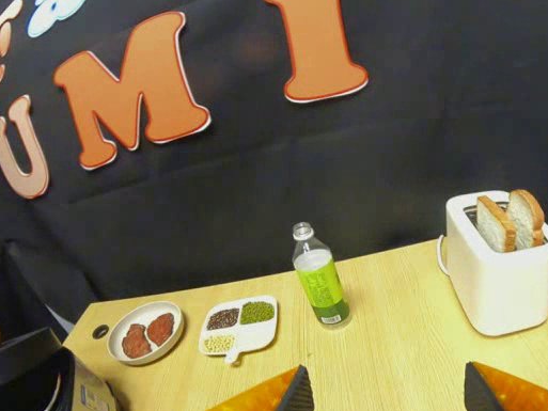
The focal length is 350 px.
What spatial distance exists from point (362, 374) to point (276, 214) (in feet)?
1.392

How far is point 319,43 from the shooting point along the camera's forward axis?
1.901 feet

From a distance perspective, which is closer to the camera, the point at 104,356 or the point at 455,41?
the point at 455,41

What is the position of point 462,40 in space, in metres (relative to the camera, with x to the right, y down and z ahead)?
(0.338, -0.382, 0.529)

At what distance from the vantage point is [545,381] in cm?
26.5

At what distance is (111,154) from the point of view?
28.70 inches

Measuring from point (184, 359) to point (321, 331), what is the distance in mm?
274

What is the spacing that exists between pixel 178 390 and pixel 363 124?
651mm

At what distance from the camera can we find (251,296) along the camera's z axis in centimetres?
71.2

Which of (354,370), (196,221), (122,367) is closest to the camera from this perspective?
(354,370)

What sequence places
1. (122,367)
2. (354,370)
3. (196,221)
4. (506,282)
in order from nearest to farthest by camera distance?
(506,282)
(354,370)
(122,367)
(196,221)

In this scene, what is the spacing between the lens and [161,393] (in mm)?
504

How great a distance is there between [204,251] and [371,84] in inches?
21.95

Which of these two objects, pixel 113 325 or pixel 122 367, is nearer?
pixel 122 367

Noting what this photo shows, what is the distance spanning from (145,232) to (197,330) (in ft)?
1.004

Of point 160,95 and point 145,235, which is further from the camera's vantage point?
point 145,235

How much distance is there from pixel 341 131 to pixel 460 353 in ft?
1.626

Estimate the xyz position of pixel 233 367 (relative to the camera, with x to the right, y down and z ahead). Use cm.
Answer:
(-8.6, 30.1, 51.8)

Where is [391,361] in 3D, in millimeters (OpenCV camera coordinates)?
(152, 251, 417)

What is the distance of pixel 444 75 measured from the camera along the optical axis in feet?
1.857

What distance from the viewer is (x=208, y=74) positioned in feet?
2.066

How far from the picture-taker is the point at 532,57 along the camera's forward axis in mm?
506

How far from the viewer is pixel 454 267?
48.5 cm
